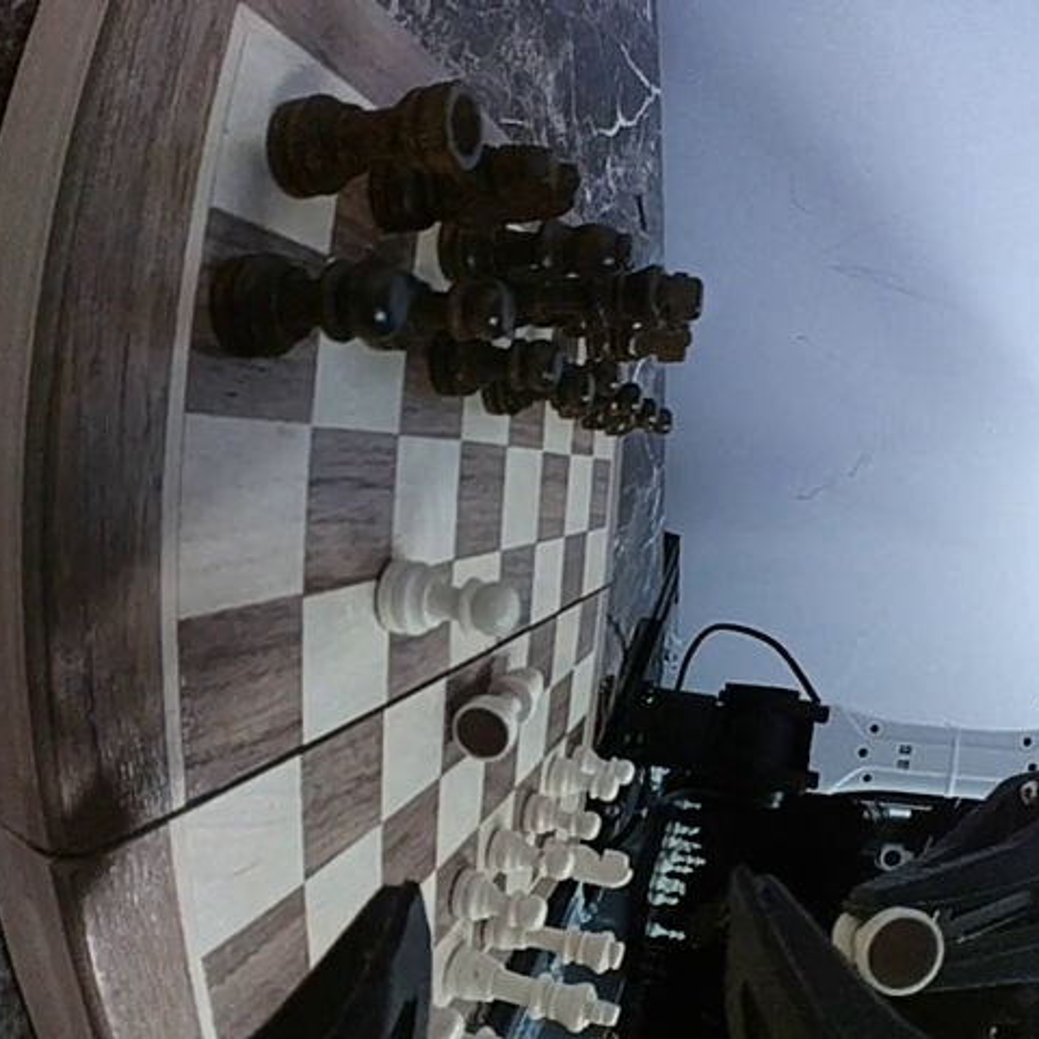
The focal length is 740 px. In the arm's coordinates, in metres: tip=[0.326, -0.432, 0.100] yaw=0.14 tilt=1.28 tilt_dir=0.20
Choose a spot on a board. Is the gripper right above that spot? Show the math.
Board: pixel (260, 769)
Where the gripper would land: (238, 817)
Error right in the picture ≈ 0.009 m
Error up in the picture ≈ 0.004 m
Picture right, in the arm's axes = (cos(yaw), sin(yaw)) = (cos(0.14), sin(0.14)) = (0.990, 0.140)
Picture up, in the arm's axes = (-sin(yaw), cos(yaw)) = (-0.140, 0.990)
Move = error right × picture right + error up × picture up = 0.009 × (0.990, 0.140) + 0.004 × (-0.140, 0.990) = (0.008, 0.005) m
New position = tip + move = (0.326, -0.432) + (0.008, 0.005) = (0.334, -0.427) m
Length of the move = √(0.008² + 0.005²) = 0.009 m
Lined up (within 0.02 m)? 0.009 < 0.02, so yes
